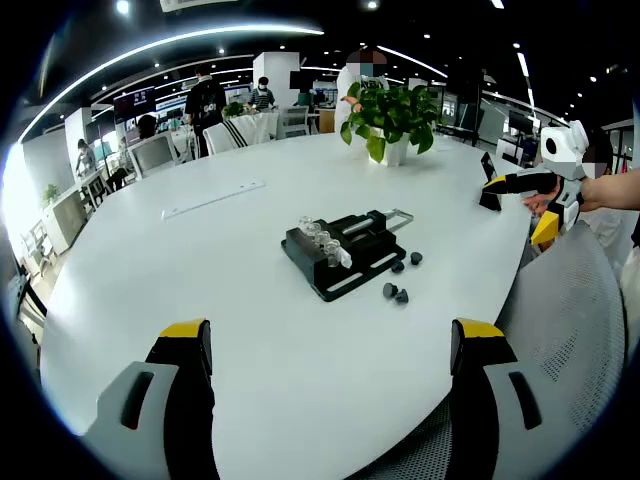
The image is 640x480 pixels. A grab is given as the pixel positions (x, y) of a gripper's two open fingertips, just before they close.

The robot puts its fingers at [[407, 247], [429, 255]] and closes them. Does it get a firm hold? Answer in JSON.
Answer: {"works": false, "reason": "misses"}

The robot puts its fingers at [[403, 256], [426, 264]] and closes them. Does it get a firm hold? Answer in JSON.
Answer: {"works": true}

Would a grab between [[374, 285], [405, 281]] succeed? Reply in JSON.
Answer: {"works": false, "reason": "slips"}

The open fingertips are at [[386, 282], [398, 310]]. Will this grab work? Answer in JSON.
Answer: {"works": true}

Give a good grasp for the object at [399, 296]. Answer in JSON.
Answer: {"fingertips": [[388, 305], [400, 286]]}

